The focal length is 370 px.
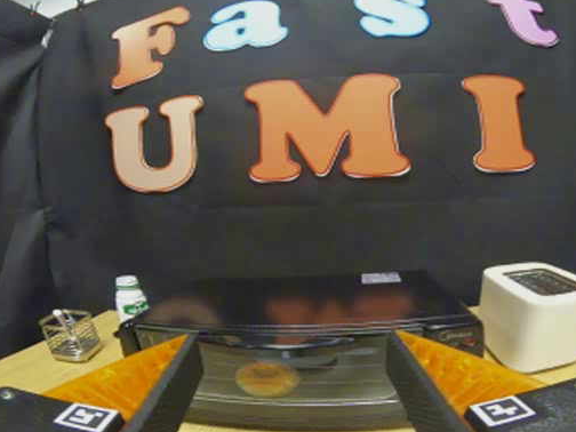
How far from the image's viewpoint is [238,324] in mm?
323

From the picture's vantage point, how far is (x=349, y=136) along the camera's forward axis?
30.56 inches

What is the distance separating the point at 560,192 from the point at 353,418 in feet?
2.413

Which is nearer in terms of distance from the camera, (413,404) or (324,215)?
(413,404)

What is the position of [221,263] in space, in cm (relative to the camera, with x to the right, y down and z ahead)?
(-15.8, 12.9, 86.8)

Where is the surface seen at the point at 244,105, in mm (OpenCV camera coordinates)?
(-100, -287, 812)

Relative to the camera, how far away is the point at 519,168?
0.711m

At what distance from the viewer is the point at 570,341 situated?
34.5 centimetres

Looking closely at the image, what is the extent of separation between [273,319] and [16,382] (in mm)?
459

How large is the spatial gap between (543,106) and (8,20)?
4.964 ft

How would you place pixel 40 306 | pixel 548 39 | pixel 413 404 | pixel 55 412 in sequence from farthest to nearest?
pixel 40 306 > pixel 548 39 > pixel 413 404 > pixel 55 412

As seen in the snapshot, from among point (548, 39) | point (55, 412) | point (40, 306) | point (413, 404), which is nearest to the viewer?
point (55, 412)

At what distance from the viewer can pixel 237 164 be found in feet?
2.729

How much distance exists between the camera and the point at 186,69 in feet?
2.722

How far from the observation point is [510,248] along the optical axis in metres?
0.734

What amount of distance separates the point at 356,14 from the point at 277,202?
0.540 m

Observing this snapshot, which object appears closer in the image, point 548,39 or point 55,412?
point 55,412

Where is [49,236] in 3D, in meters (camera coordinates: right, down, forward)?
(-0.674, 0.067, 0.905)

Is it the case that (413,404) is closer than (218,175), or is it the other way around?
(413,404)

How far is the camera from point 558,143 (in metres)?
0.681

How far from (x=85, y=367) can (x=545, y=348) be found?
0.667 meters

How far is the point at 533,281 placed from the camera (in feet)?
1.466

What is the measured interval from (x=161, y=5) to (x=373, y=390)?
108.0 cm
